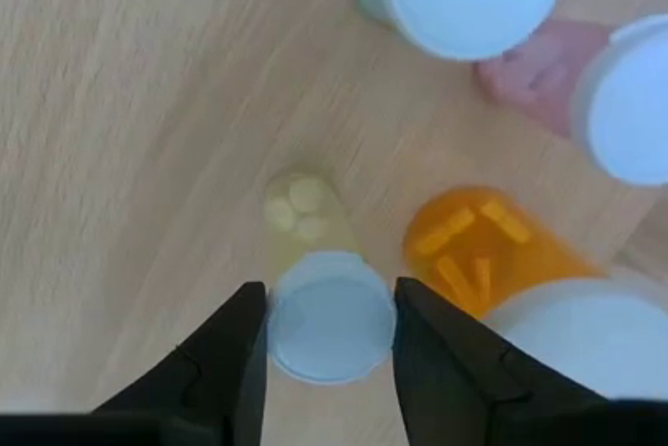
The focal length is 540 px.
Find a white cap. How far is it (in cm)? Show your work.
Position in the image: (332, 324)
Opposite edges: (332, 252), (332, 383)
Size in pixels = 383 - 252 = 131 px
Actual size ≈ 2.5 cm
Depth = focal length × actual size / size in pixels = 540 × 2.5 / 131 = 10.3 cm
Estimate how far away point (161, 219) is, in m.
0.164
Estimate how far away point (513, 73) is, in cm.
12.7
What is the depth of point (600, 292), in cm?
10.2
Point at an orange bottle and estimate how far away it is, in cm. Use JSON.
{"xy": [483, 252], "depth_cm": 14.9}
